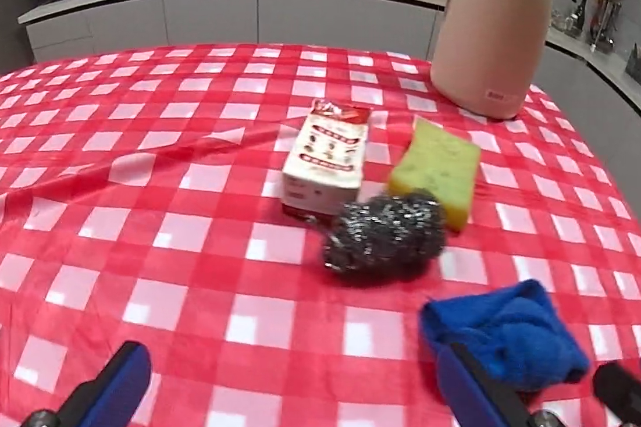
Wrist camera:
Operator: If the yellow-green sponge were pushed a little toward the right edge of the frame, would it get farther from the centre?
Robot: yes
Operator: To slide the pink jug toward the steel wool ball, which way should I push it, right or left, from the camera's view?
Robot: left
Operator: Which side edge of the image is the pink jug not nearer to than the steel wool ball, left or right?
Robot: left
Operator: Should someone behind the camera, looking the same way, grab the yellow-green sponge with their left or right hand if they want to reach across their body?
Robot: left
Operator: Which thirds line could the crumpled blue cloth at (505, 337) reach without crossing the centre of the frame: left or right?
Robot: right
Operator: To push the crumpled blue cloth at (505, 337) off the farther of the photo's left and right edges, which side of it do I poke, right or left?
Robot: right
